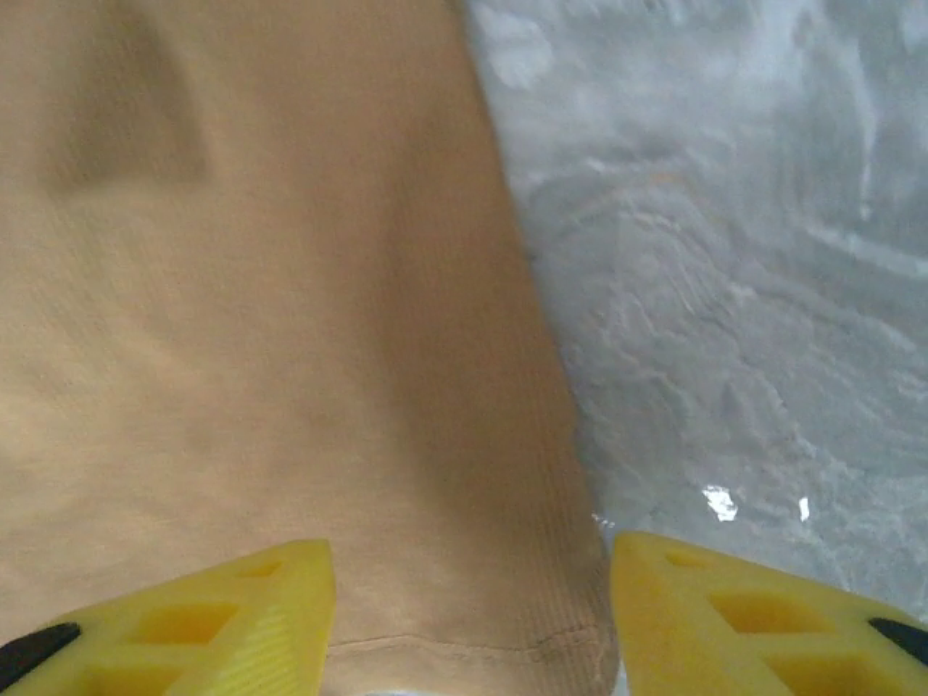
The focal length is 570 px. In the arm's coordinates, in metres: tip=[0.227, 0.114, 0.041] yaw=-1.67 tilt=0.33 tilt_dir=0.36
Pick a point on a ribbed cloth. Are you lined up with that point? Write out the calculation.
Ribbed cloth: pixel (276, 337)
Going straight down, the gripper lands at: (490, 495)
Error right in the image: about -0.046 m
Error up in the image: about 0.035 m
Image right, in the arm's axes = (cos(yaw), sin(yaw)) = (cos(-1.67), sin(-1.67)) = (-0.099, -0.995)
Image up, in the arm's axes = (-sin(yaw), cos(yaw)) = (0.995, -0.099)
Move = error right * image right + error up * image up = -0.046 * (-0.099, -0.995) + 0.035 * (0.995, -0.099) = (0.039, 0.042) m
Goal = tip + move = (0.227, 0.114) + (0.039, 0.042) = (0.266, 0.156) m
Distance to move = sqrt(0.039^2 + 0.042^2) = 0.057 m
Lined up (within 0.02 m)? 0.057 >= 0.02, so no
